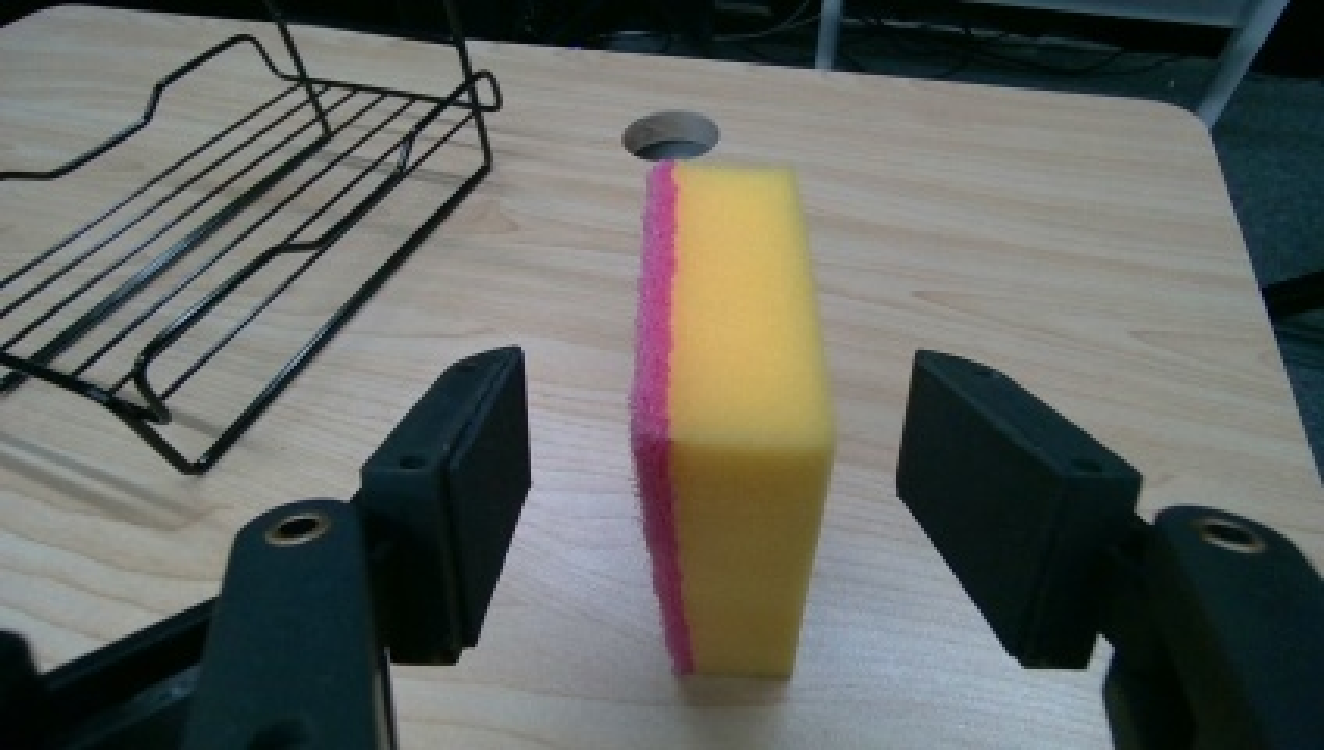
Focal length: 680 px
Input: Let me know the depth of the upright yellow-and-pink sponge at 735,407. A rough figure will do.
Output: 0.10 meters
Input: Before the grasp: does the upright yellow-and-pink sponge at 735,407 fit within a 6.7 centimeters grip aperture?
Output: yes
